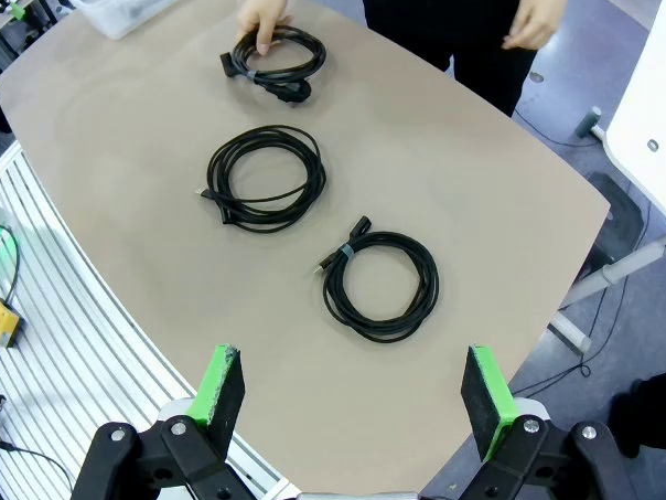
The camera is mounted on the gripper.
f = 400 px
Taking depth into account, point [110, 108] and point [51, 394] are 21 in apart.
Taking depth into account, point [436, 402] and point [448, 264] are 7 in apart.
Taking depth into account, point [447, 174] and point [638, 334] are 55 in apart.
Weighing point [577, 67] against point [110, 108] for camera distance, the nearer is point [110, 108].
The z-distance from the camera to point [436, 402] is 17 in.
Seen from the camera, point [638, 334] lies further off than point [448, 264] by about 30 in.
